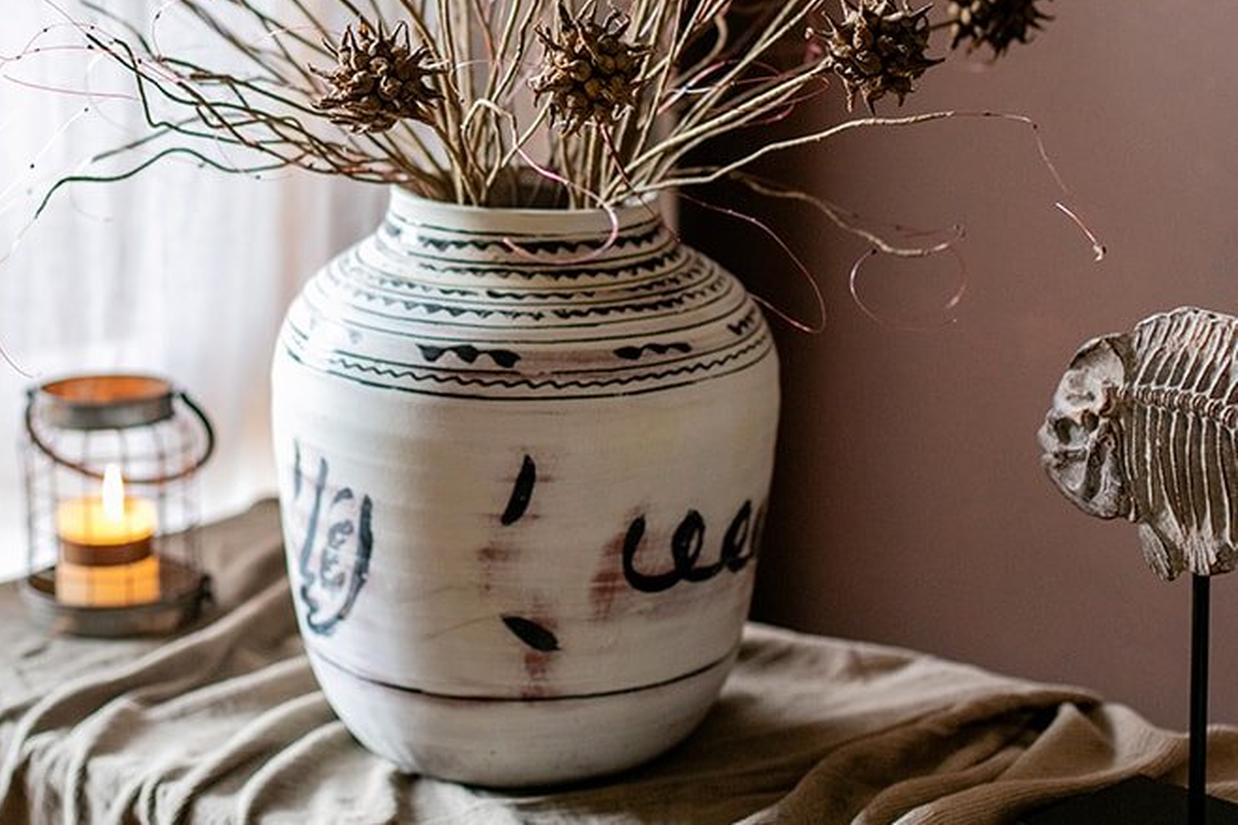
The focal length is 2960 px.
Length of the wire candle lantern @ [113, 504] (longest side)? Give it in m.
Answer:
0.175
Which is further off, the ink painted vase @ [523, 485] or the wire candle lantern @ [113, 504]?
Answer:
wire candle lantern
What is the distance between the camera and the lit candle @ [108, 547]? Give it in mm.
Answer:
1972
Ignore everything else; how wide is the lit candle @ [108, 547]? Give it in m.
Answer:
0.064
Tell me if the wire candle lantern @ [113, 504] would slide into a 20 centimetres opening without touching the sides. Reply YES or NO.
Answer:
YES.
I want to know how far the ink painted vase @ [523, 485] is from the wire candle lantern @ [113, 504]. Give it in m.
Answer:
0.435
